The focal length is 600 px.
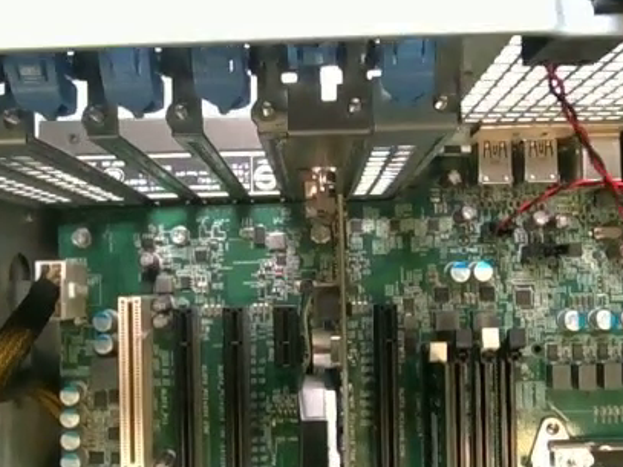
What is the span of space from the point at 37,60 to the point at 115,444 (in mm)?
171

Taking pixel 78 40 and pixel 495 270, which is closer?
pixel 78 40

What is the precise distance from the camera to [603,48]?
0.375 feet

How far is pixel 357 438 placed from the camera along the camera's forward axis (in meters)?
0.24

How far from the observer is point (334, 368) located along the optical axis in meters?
0.18

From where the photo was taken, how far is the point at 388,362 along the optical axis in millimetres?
242

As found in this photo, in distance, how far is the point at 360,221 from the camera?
253 millimetres

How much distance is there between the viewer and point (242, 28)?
0.10 metres

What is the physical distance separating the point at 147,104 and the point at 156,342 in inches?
5.37

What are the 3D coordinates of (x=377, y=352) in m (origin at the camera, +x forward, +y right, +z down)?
(0.244, 0.027, 0.049)

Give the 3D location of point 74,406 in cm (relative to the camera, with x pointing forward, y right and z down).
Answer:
(24.2, -9.8, 7.1)

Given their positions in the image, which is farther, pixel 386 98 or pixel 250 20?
pixel 386 98

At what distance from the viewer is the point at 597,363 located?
0.796ft

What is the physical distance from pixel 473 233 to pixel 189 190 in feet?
0.38

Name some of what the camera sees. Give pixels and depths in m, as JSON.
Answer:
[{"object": "motherboard", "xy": [547, 284], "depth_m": 0.249}]

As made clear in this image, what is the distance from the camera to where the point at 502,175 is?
0.24m

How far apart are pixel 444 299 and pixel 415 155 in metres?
0.10

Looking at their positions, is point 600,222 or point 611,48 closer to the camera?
point 611,48
